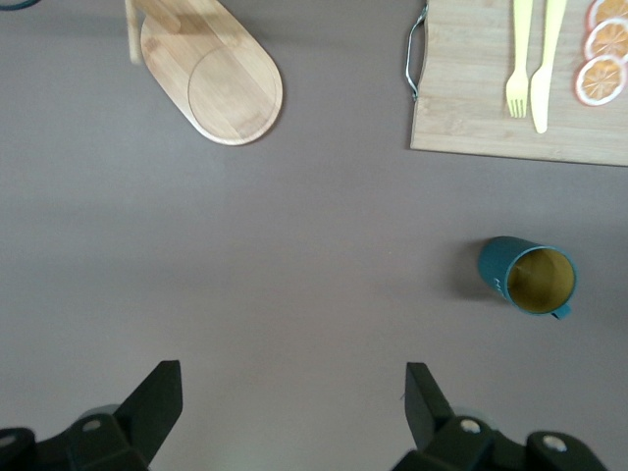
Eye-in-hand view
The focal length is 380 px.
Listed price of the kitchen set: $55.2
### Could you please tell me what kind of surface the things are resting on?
A plain grey surface

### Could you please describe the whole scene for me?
A blue mug lies on its side on a plain grey surface, with a wooden mug rack or stand at the upper left and a wooden tray or board with a metal handle at the upper right. The board shows a pale fork, a knife and some citrus slices. Two black gripper fingers reach in from the bottom edge.

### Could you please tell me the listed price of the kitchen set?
$55.2

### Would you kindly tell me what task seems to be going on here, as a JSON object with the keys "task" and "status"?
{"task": "possibly picking up the mug lying on its side, perhaps to place it on the wooden stand", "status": "nothing is held in the gripper yet"}

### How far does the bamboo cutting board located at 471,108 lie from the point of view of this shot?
486 millimeters

